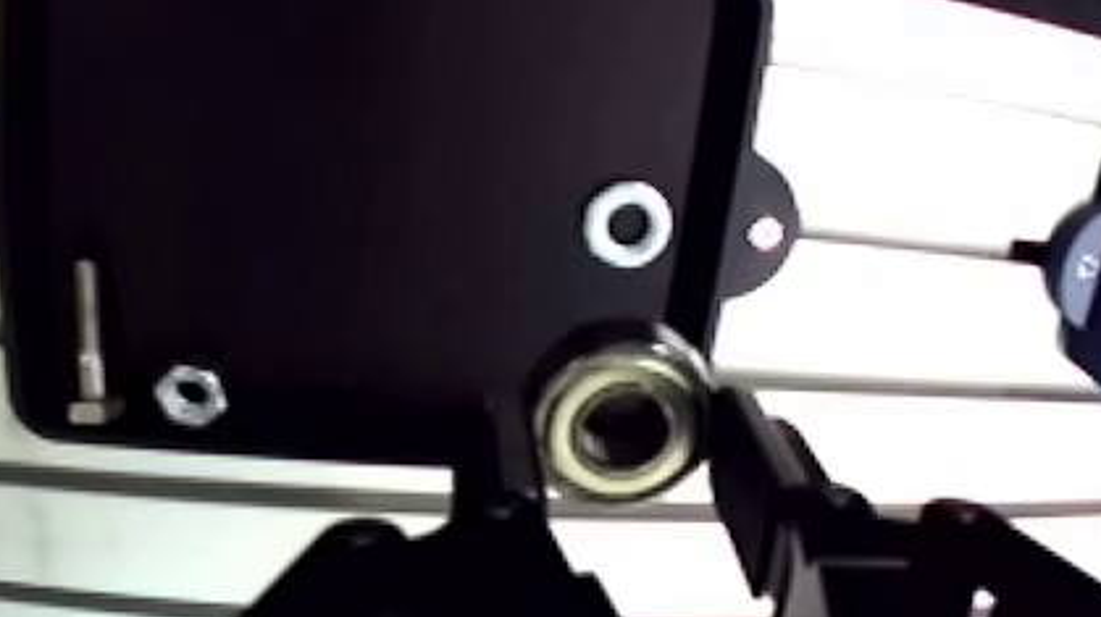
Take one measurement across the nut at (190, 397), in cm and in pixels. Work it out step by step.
Actual span ~ 2.1 cm
Edges: (153, 397), (227, 397)
Span in the image = 227 - 153 = 74 px
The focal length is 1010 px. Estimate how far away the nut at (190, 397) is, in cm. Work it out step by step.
Depth = focal length * actual span / span in the image = 1010 * 2.1 / 74 = 28.7 cm
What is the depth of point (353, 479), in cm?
31.0
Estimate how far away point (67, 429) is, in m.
0.28
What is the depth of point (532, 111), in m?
0.26
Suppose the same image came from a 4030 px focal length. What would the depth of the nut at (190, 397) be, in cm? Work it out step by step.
Depth = focal length * actual span / span in the image = 4030 * 2.1 / 74 = 114.4 cm
